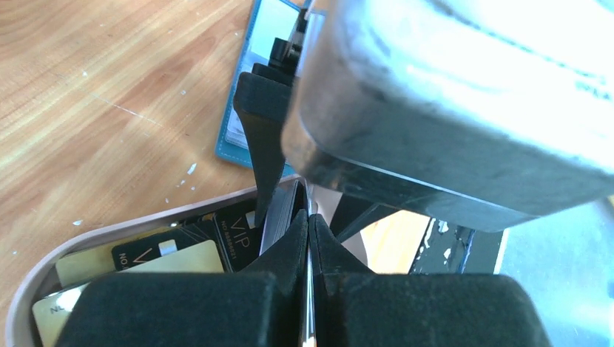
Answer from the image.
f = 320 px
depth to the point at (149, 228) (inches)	7
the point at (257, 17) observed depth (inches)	10
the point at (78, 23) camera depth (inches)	8
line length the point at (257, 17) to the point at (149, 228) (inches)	7
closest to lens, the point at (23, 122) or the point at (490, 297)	point at (490, 297)
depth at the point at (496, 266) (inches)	15
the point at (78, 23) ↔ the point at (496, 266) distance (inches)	18
